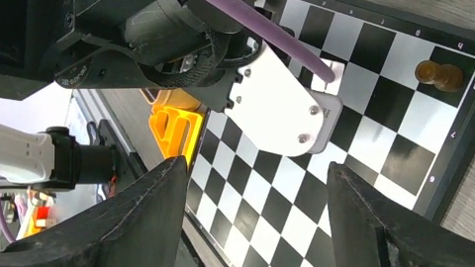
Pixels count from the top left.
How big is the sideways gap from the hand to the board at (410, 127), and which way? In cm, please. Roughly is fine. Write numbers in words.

Right by ten centimetres

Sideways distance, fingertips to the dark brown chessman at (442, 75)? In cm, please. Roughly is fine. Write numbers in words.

Right by eleven centimetres

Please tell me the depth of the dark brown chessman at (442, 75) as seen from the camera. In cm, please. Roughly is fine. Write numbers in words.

Twenty-five centimetres

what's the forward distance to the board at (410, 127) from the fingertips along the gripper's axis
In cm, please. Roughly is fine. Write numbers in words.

Ten centimetres

